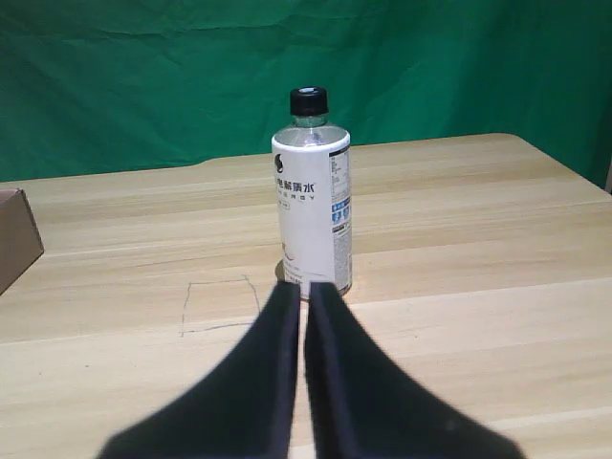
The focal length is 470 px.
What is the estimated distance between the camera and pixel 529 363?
35.6 centimetres

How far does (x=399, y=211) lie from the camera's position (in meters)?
0.583

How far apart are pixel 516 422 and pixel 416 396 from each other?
0.293 metres

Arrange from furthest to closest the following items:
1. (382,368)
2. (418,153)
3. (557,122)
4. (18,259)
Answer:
(557,122) → (418,153) → (18,259) → (382,368)

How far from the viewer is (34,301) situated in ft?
1.510

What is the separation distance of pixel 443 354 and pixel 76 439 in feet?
0.883

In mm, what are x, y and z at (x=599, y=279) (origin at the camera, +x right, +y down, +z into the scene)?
(274, 63, 442)

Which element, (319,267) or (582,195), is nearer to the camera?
(319,267)

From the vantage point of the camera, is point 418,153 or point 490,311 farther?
point 418,153

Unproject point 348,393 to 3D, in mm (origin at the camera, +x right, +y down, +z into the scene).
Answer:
(7, 27, 71)

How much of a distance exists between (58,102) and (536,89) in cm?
85.7

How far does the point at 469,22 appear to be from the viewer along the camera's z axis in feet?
2.710

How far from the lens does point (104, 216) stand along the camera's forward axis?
2.022ft

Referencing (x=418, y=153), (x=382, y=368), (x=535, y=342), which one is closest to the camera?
(x=382, y=368)

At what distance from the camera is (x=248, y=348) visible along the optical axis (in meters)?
0.085

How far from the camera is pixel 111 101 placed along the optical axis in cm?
79.5

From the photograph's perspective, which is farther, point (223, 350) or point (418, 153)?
point (418, 153)

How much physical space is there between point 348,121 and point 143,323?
0.577 m

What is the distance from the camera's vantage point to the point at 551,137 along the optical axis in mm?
955

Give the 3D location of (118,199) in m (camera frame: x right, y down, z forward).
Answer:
(-0.260, -0.018, 0.662)

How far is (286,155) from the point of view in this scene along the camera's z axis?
37.3cm

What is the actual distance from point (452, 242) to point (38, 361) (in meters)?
0.407

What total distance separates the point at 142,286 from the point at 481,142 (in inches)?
22.91
